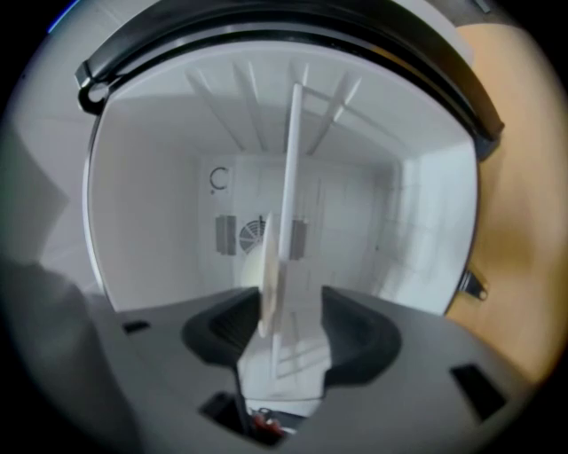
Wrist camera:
depth of the point at (240, 144)	19.4 cm.
measured depth of the point at (204, 191)	25.1 cm.
sensor-to-point at (256, 204) distance	26.0 cm.
z offset the point at (241, 196) from the point at (313, 152)	4.2 cm.
range to the point at (162, 226)	15.8 cm.
3D dist the point at (241, 196) to the point at (256, 204)	3.5 cm.
lens-to-point at (193, 168) distance	21.8 cm.
